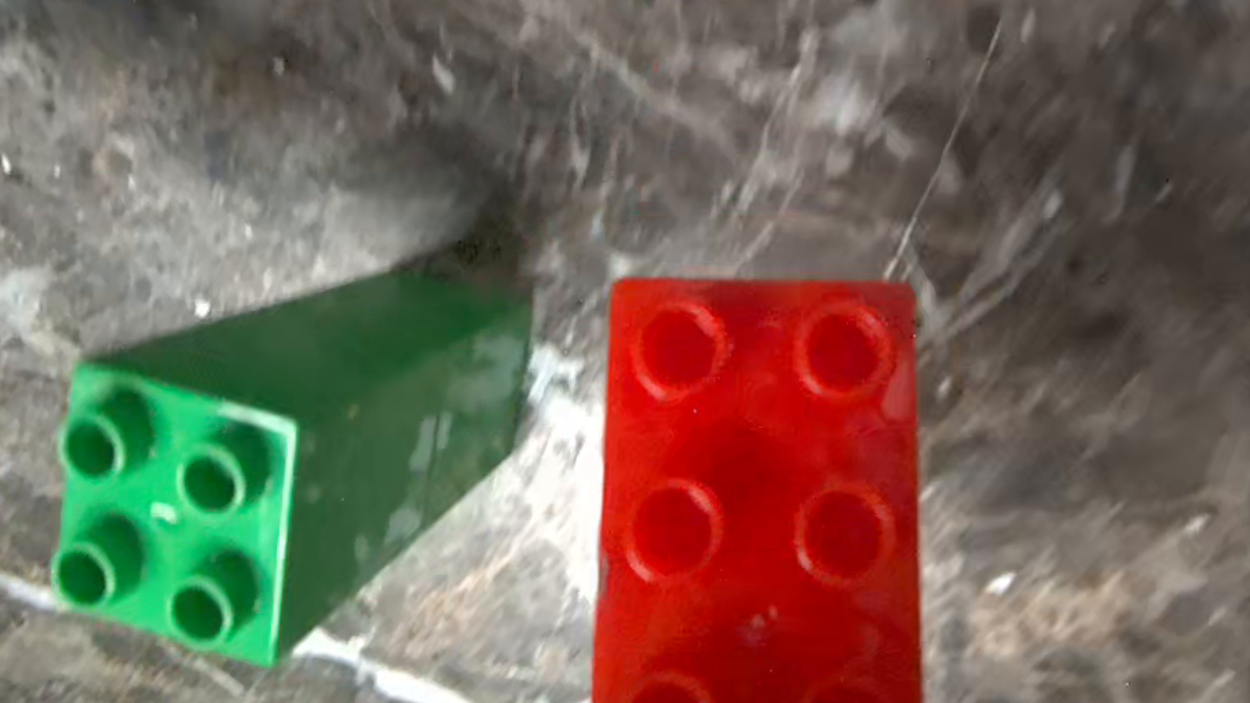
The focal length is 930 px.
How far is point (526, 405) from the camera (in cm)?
19.0
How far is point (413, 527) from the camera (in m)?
0.151
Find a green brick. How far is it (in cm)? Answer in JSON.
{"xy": [274, 442], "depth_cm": 11.5}
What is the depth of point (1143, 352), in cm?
17.0
